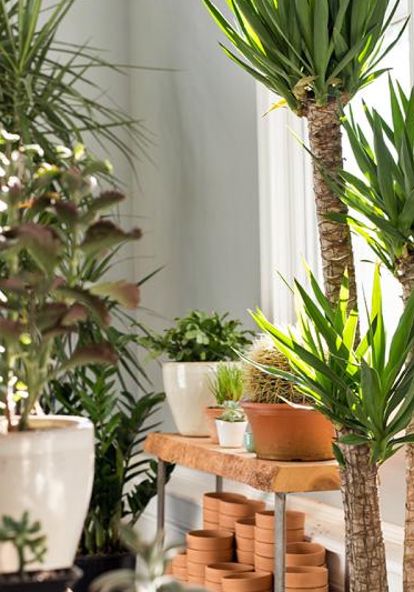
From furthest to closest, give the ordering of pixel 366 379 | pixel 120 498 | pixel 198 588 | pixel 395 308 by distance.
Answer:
pixel 395 308 > pixel 366 379 > pixel 120 498 > pixel 198 588

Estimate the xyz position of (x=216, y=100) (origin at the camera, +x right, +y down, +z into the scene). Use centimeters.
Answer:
(3, -55, 290)

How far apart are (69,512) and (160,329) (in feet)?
9.12

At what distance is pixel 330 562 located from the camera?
91.2 inches

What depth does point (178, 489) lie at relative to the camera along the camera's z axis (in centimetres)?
308

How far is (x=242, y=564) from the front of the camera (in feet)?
7.28

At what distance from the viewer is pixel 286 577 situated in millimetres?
2152

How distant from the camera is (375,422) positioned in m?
1.53

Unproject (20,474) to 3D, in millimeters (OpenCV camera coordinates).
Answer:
(-66, 63, 367)

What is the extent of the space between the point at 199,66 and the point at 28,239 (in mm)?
2668

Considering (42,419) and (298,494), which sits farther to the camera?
(298,494)

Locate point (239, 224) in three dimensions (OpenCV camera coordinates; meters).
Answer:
(0.09, -0.20, 2.90)

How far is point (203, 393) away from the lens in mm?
2433

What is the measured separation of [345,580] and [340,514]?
0.17 meters

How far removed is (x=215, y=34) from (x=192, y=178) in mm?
426

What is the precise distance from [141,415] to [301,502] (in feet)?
1.45

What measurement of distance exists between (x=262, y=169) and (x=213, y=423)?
0.72 m

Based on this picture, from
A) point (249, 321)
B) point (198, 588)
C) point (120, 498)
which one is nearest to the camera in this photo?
point (198, 588)

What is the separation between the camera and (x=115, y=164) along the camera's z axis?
323 centimetres

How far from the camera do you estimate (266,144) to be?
2.68 metres

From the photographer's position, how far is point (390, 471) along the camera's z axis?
219 centimetres

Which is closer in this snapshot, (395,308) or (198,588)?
(198,588)

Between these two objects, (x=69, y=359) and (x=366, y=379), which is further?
(x=366, y=379)
